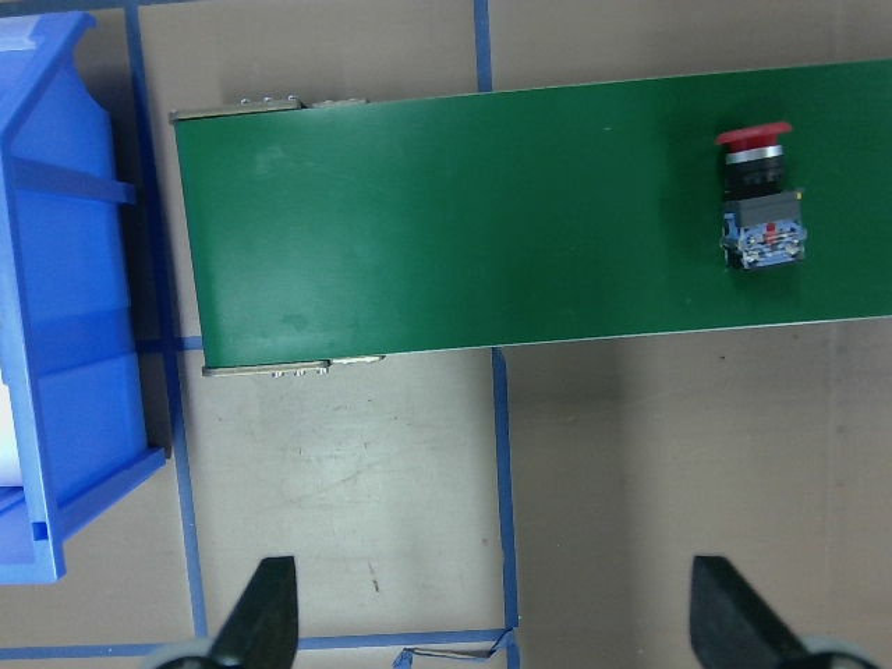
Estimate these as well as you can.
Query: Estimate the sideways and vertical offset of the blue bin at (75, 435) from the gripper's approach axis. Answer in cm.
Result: 23.7 cm to the left / 2.7 cm down
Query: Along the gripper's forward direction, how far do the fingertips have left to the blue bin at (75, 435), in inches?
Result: 8.7 in
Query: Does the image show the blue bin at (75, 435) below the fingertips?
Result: no
